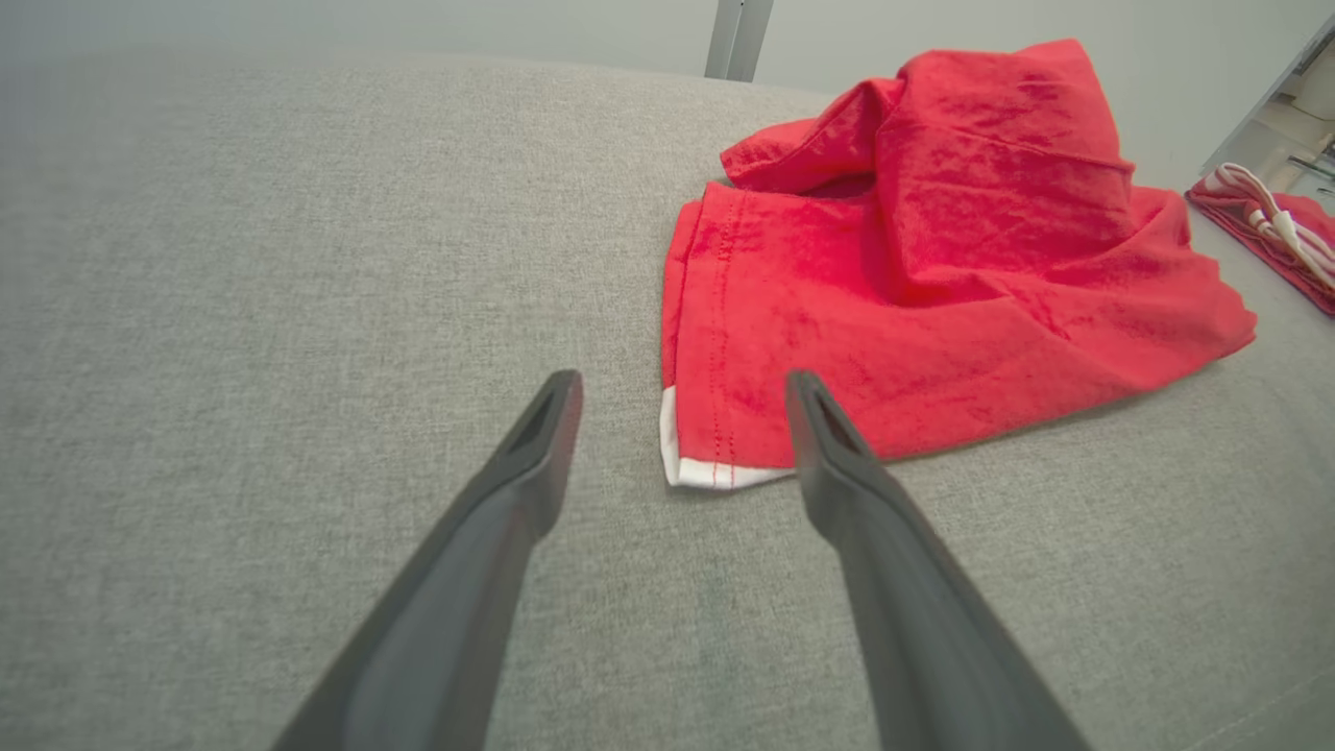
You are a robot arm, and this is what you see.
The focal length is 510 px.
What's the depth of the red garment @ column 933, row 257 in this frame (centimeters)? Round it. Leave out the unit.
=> 21
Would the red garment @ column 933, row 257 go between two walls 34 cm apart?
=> yep
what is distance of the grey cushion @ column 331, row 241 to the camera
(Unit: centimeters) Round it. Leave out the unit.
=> 19
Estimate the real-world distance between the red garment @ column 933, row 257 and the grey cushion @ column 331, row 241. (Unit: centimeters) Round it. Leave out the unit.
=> 24
